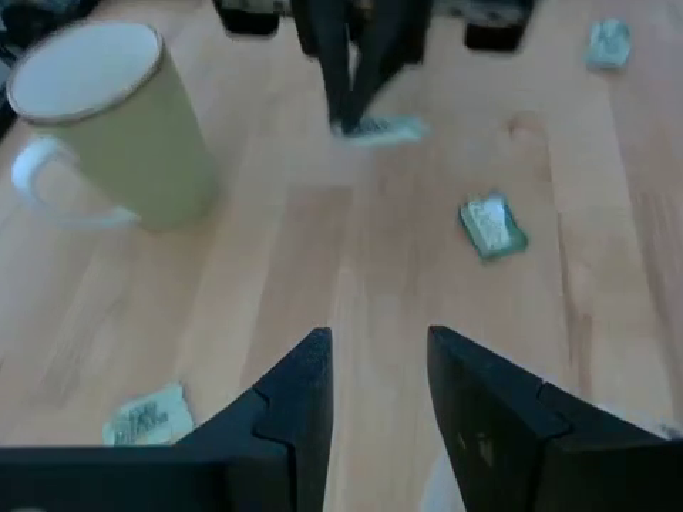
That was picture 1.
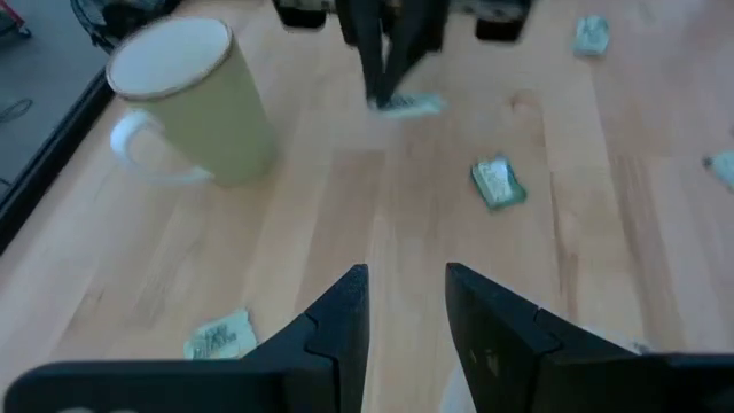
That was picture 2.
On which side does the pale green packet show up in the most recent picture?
right
